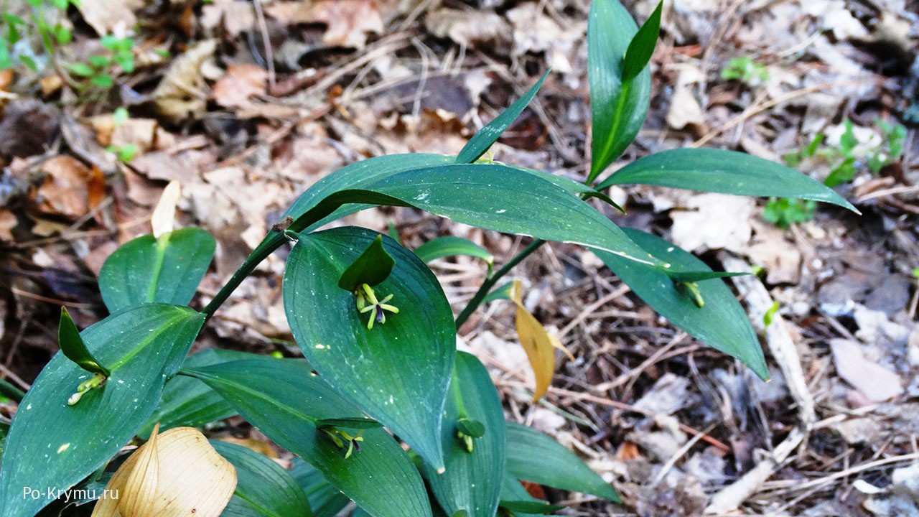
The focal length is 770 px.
- What is the longest dimension of the broad green leaf located at [492, 205]? Tell me briefly.
- Estimated 9.3 cm.
- Out of the broad green leaf located at [492, 205] and the green stem located at [495, 281], which one is the farther away? Answer in a sentence.
- The green stem is further.
- Find the distance between the broad green leaf located at [492, 205] and the green stem located at [495, 281]. Tell me briefly.
- Straight line: 12.2 cm.
- how wide would u say the green stem located at [495, 281] is
Tell me briefly.
- Maybe 0.4 cm.
